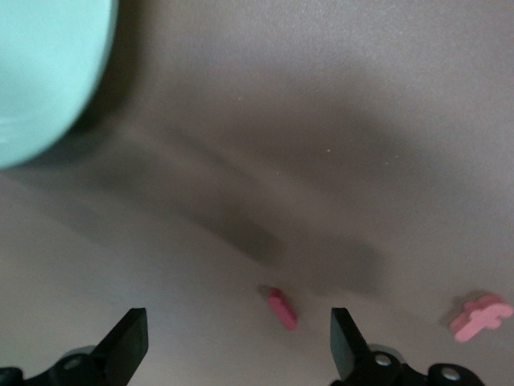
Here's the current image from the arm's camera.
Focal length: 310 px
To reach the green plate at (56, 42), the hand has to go left.
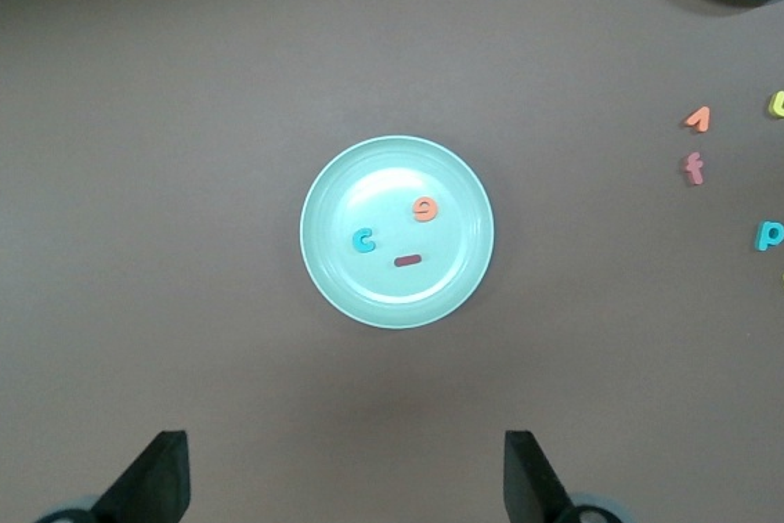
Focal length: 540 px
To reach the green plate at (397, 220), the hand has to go right.
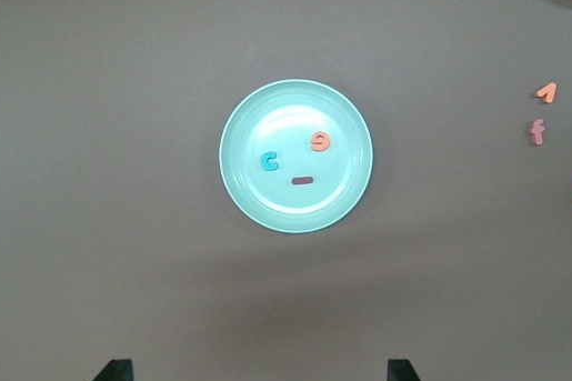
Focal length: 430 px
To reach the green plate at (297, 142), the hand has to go right.
